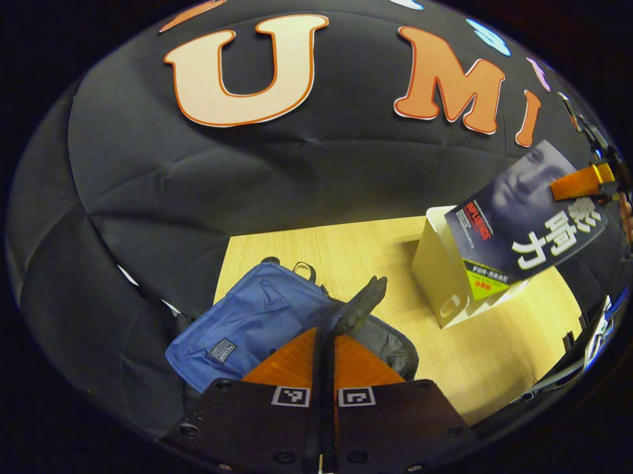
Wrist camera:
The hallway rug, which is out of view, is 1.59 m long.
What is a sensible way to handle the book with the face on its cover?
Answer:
Hold it firmly by its edge without bending the cover or creasing the pages.
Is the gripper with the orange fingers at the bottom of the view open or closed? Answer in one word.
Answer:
Closed
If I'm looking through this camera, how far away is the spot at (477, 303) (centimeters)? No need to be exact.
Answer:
Depth: 35 cm.
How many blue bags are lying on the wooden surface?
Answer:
There is one blue bag on the wooden surface.
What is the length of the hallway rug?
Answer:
1.59 m
